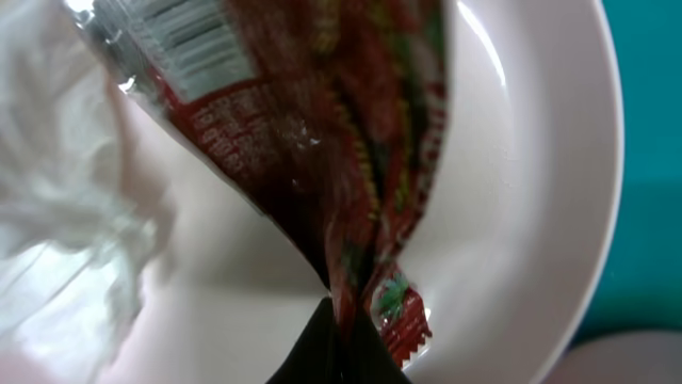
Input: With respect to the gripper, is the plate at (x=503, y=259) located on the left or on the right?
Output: The plate at (x=503, y=259)? right.
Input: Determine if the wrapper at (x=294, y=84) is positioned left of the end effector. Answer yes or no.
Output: Yes.
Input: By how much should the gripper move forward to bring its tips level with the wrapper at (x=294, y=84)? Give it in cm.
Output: That'd be 2.5 cm.
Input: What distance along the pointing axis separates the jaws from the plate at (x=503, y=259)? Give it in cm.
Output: Approximately 1.4 cm.
